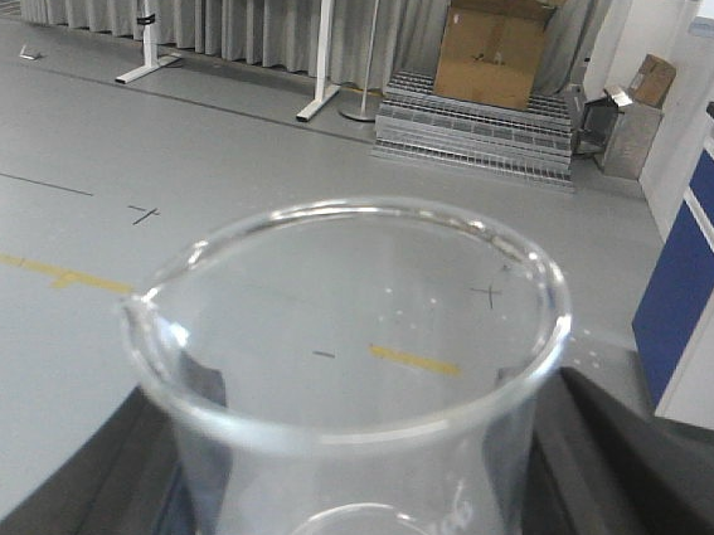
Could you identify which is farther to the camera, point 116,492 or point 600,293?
point 600,293

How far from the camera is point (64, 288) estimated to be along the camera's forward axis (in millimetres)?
1833

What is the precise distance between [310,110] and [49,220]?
1.597m

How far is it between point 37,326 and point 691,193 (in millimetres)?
1751

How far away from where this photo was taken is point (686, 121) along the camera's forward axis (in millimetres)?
2645

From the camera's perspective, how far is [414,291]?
0.145m

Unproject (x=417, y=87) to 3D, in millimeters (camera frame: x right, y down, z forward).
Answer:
(326, -976, 3338)

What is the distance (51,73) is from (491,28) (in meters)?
2.361

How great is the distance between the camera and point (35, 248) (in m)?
1.986

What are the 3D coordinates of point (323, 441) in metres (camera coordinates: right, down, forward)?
(-0.005, 0.023, 0.085)

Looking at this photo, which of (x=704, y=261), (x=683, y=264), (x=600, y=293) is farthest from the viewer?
(x=600, y=293)

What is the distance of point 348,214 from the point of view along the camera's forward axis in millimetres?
134

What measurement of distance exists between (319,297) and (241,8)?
4011 mm

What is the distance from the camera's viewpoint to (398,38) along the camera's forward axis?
364.8 centimetres

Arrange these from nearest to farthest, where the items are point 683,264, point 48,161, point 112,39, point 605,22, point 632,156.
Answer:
1. point 683,264
2. point 48,161
3. point 632,156
4. point 605,22
5. point 112,39

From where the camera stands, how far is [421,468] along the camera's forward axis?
0.289 feet

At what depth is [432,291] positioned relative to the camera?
140 mm

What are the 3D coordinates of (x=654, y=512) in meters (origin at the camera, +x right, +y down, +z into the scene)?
(0.038, 0.031, 0.081)

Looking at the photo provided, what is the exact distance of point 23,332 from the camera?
5.425 feet

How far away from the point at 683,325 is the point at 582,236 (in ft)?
3.550

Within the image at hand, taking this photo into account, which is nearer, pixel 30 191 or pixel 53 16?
pixel 30 191

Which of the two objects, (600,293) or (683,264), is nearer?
(683,264)

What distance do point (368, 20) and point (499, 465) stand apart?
3.855m
